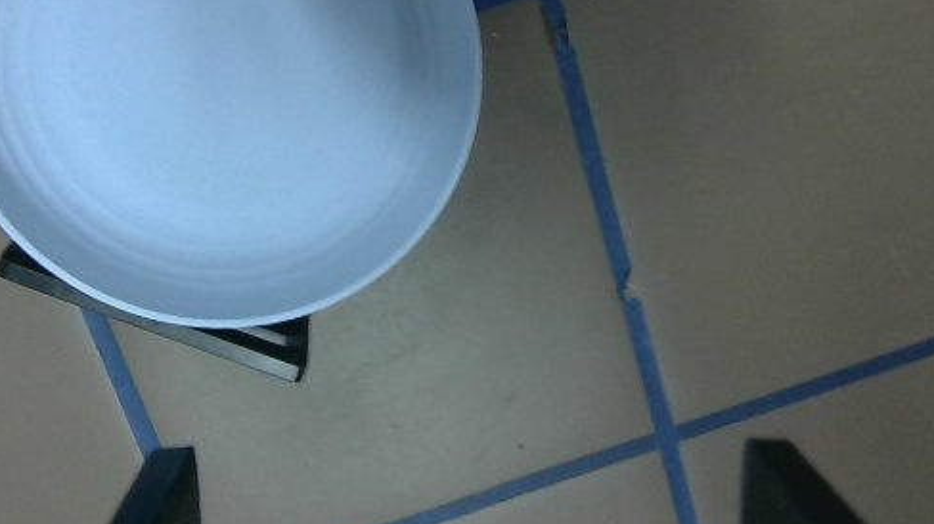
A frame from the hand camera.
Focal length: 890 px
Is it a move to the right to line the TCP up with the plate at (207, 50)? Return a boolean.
false

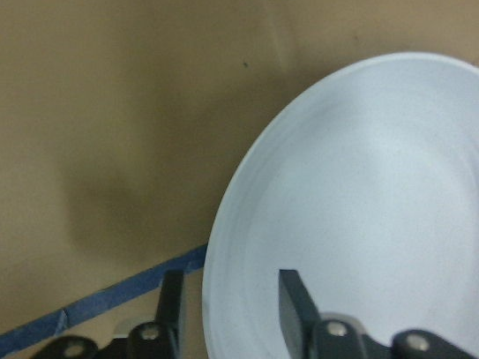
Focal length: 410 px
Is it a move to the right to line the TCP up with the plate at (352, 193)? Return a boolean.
true

